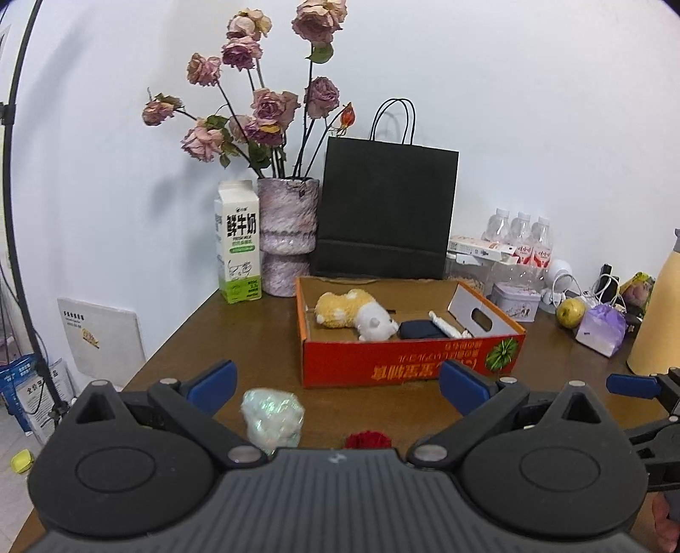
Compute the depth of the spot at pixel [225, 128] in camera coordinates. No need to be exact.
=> 521 mm.
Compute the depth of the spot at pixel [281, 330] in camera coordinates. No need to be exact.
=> 515 mm.
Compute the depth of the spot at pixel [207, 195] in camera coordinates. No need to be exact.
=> 693 mm.
